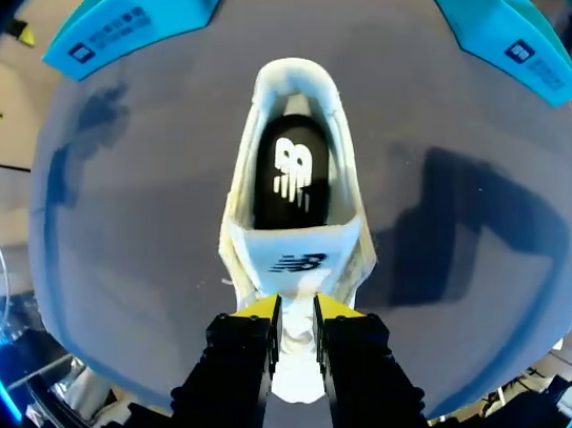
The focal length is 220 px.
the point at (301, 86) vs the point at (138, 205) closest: the point at (301, 86)
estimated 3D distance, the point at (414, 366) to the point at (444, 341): 2.0 in
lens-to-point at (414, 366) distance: 7.9 in
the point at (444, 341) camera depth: 7.8 in
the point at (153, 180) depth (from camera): 9.1 in
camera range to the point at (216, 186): 8.8 in
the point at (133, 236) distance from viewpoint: 9.2 in
